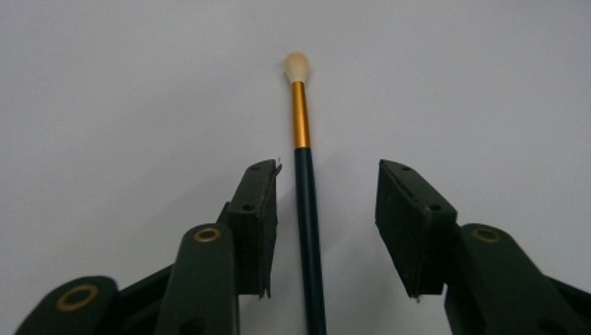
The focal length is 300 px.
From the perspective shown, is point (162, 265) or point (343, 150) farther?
point (343, 150)

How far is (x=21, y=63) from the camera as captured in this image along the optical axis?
15.1 centimetres

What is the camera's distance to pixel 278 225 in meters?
0.122

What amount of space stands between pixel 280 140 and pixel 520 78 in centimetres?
13.3

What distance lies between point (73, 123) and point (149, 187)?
0.051 metres

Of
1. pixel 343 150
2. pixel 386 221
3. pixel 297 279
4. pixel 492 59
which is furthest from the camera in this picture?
pixel 492 59

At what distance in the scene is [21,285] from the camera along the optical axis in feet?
0.357

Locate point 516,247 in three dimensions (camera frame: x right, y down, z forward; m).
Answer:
(0.047, 0.017, 0.064)

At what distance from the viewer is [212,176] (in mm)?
130

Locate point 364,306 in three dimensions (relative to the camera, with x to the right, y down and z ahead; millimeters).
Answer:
(25, 51, 111)

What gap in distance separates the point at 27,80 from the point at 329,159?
0.152 meters

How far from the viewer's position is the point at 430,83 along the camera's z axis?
0.512 ft

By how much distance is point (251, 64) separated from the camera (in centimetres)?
15.6

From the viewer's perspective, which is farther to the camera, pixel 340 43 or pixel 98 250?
pixel 340 43

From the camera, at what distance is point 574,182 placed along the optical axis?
0.135 metres

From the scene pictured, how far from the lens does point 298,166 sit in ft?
0.423

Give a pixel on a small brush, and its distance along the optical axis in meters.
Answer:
(304, 183), 0.125 meters

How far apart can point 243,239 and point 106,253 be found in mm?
75
